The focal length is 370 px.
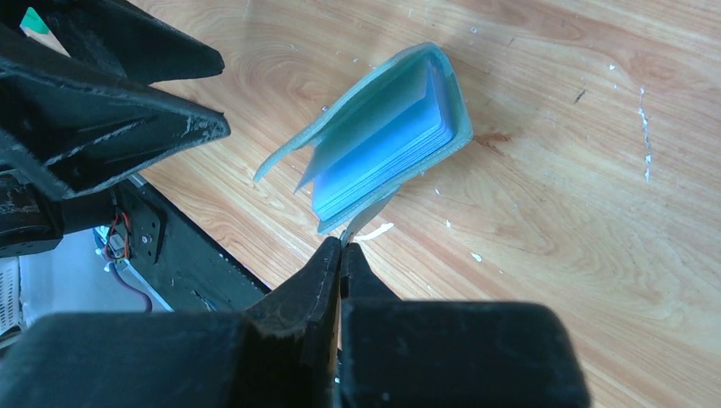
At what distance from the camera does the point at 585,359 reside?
0.663ft

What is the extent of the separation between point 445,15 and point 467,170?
8.7 cm

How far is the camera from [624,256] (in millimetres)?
182

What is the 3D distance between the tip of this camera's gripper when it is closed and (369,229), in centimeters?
11.1

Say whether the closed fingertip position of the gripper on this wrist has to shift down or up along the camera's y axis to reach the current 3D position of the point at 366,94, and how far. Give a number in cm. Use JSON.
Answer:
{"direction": "up", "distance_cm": 7.6}

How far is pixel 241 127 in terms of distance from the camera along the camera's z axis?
11.96 inches

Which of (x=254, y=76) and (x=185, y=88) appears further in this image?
(x=185, y=88)

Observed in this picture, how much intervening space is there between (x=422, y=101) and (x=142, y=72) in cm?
16.5

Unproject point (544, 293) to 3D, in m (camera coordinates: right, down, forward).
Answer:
(0.107, 0.052, 0.206)

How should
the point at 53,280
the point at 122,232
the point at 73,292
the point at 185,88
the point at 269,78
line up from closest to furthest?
the point at 269,78 < the point at 185,88 < the point at 122,232 < the point at 73,292 < the point at 53,280

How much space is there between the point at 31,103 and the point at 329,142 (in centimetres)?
13.4

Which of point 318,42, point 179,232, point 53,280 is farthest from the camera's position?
point 53,280

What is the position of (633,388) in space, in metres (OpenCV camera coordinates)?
(0.148, 0.099, 0.193)

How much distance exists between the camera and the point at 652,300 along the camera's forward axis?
180mm

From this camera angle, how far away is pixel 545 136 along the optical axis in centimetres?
18.9

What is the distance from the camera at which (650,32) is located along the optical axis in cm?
15.9

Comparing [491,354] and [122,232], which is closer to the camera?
[491,354]

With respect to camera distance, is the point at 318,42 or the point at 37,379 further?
the point at 318,42

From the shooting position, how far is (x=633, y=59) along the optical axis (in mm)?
164

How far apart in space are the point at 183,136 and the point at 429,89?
124mm

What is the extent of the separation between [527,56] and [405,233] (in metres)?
0.125

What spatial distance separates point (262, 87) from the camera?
0.929ft

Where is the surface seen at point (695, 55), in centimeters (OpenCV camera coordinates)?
(14.3, -6.2, 15.4)

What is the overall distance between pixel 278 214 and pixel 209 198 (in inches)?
3.49

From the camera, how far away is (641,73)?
163 millimetres

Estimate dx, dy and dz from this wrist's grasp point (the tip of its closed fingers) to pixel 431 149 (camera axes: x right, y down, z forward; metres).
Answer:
(0.039, -0.042, 0.015)

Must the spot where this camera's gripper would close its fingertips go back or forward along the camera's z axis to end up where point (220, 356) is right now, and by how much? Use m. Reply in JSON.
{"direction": "back", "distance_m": 0.117}
